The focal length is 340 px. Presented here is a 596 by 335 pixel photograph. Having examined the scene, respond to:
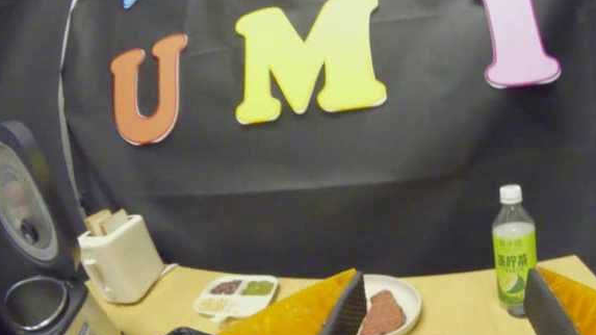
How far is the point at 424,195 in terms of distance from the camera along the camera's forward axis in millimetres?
656

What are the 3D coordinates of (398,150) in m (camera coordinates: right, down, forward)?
(0.205, -0.039, 0.660)

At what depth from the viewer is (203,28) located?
0.785m

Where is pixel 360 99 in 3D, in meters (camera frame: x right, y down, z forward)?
(0.126, -0.160, 0.680)

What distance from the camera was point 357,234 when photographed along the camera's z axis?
72.1cm

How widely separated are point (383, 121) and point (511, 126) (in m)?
0.267

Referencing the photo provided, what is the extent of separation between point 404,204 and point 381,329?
33.3cm

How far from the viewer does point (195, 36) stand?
2.607 ft

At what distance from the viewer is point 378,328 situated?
0.422 m

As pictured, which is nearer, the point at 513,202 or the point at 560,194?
the point at 513,202

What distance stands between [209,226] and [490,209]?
67.2cm

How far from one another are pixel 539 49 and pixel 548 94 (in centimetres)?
11.2

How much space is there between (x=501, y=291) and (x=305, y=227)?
1.495ft

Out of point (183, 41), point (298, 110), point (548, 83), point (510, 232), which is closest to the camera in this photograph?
point (510, 232)

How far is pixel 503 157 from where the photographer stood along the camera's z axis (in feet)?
1.917

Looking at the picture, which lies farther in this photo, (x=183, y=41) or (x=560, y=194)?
(x=183, y=41)

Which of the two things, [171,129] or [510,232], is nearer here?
[510,232]

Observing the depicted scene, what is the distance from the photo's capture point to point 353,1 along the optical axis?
2.169ft

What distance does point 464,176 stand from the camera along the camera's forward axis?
0.621 meters

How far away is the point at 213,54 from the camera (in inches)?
30.77

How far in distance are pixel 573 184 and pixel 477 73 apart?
1.156 ft

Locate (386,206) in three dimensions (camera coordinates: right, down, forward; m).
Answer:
(0.183, 0.094, 0.688)

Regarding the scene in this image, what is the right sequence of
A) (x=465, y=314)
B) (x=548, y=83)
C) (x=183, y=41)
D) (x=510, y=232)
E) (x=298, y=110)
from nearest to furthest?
1. (x=510, y=232)
2. (x=465, y=314)
3. (x=548, y=83)
4. (x=298, y=110)
5. (x=183, y=41)
